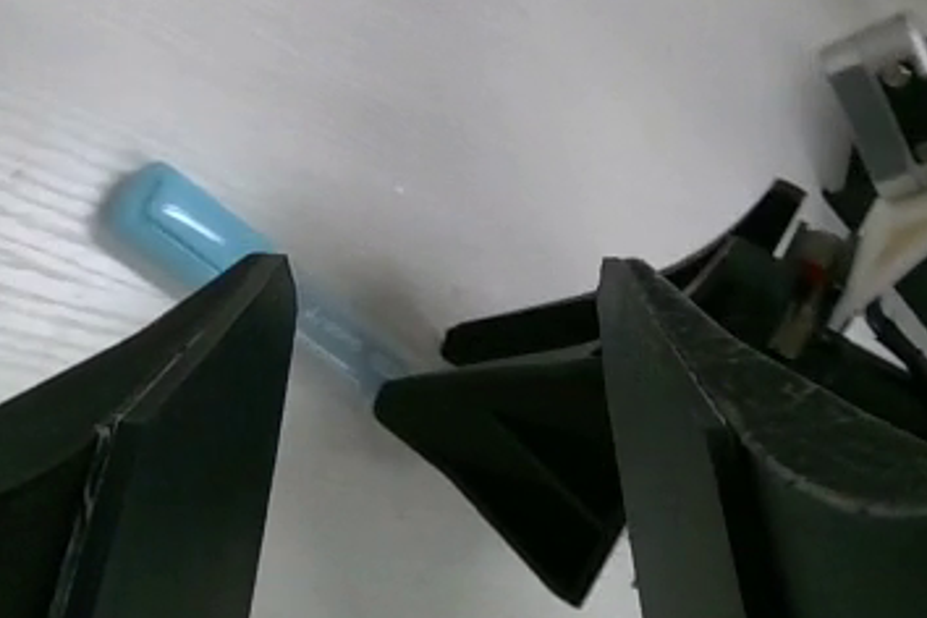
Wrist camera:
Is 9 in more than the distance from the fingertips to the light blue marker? yes
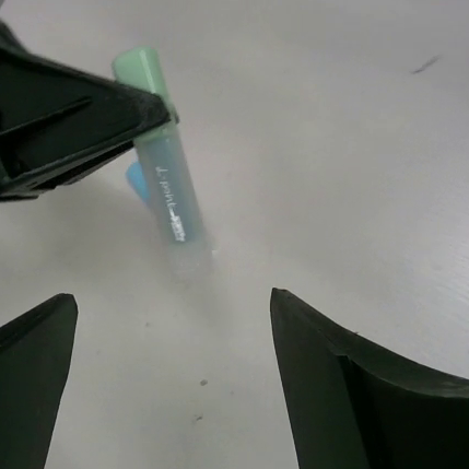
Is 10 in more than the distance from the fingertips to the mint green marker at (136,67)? yes
